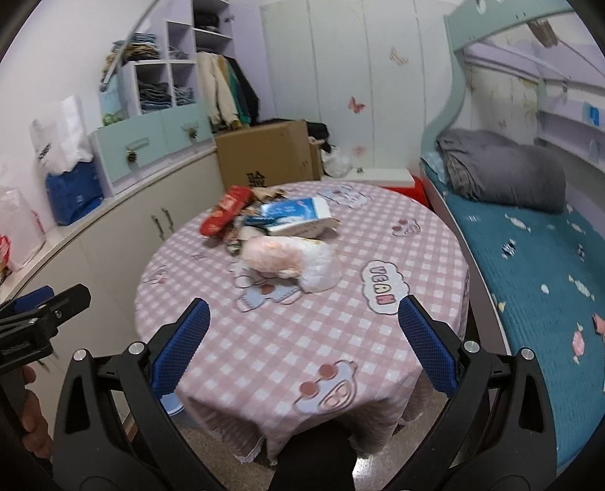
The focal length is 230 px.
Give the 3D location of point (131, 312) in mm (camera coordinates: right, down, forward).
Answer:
(-681, 314, 694)

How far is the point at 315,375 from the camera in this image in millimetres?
187

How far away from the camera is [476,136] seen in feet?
3.81

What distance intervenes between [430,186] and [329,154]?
2.362 ft

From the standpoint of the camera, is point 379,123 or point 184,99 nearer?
point 184,99

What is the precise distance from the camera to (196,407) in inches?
7.22

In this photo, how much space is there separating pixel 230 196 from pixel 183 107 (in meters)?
0.98

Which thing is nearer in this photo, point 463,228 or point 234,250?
point 234,250

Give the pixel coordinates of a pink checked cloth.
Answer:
(303, 340)

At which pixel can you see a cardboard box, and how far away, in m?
(265,153), 1.126 m

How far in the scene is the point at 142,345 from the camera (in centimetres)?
6.6

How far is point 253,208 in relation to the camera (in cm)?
41.2

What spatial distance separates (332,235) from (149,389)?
35.6 centimetres

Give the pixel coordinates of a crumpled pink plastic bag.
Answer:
(291,261)

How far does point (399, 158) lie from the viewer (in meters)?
1.61

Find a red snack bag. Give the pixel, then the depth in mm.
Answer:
(225, 213), 405 mm

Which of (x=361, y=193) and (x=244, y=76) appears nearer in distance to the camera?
(x=361, y=193)

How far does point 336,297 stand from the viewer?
0.27 metres

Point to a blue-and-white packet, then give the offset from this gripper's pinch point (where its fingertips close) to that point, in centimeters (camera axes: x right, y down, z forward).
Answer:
(297, 212), offset (-1.2, -7.0, 26.0)

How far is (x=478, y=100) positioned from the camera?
1.16 meters

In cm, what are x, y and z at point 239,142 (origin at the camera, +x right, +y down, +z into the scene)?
(-33.3, -46.9, 111.9)

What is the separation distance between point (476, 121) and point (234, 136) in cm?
170.7

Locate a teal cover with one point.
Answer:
[529, 257]
